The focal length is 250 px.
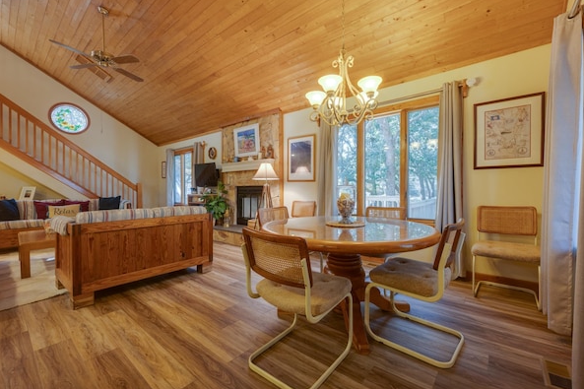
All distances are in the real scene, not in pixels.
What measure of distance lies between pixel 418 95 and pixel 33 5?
19.5 ft

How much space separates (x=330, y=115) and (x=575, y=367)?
2205 mm

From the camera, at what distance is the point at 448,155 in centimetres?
285

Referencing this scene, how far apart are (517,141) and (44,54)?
838cm

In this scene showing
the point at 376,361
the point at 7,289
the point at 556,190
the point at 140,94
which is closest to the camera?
the point at 376,361

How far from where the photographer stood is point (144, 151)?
7561 millimetres

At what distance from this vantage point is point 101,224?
2445 millimetres

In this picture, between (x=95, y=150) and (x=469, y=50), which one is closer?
(x=469, y=50)

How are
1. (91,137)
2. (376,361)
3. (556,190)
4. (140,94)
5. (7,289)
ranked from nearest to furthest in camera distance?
(376,361) < (556,190) < (7,289) < (140,94) < (91,137)

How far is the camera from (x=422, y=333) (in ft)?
6.09

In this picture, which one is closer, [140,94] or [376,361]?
[376,361]

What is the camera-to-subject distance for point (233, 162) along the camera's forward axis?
555 centimetres

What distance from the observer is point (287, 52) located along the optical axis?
3.38m

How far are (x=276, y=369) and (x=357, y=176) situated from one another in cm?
291

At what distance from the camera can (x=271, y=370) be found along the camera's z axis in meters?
1.51

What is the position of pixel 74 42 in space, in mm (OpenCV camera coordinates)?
(-3804, -2659, 4439)

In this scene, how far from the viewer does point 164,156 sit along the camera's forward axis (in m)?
7.61

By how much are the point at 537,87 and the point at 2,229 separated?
7.47m

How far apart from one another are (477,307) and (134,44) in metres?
5.68

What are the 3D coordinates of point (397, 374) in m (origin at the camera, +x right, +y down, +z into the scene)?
(0.62, 1.05, 1.46)

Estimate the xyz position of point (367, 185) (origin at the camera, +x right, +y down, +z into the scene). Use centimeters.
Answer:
(116, -14, 379)

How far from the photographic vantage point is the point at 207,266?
3282 mm

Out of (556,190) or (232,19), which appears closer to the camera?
(556,190)
